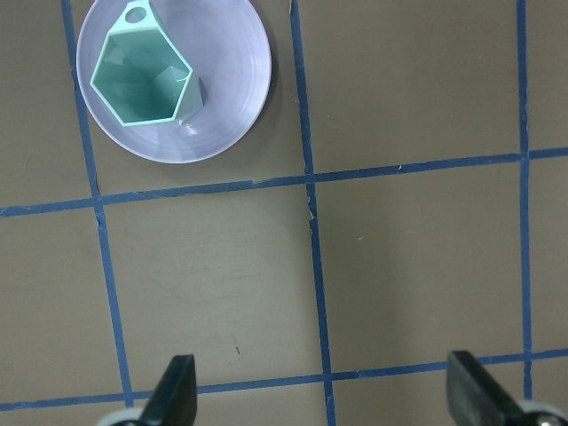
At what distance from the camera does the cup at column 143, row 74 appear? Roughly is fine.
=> The camera is separated from the cup at column 143, row 74 by 43 cm.
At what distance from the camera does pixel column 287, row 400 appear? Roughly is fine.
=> The camera is separated from pixel column 287, row 400 by 50 cm.
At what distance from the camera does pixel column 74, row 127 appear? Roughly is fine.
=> The camera is separated from pixel column 74, row 127 by 46 cm.
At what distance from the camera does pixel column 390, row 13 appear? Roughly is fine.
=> The camera is separated from pixel column 390, row 13 by 44 cm.
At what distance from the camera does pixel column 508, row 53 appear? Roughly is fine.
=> The camera is separated from pixel column 508, row 53 by 45 cm.
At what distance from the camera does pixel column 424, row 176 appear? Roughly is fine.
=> The camera is separated from pixel column 424, row 176 by 46 cm.
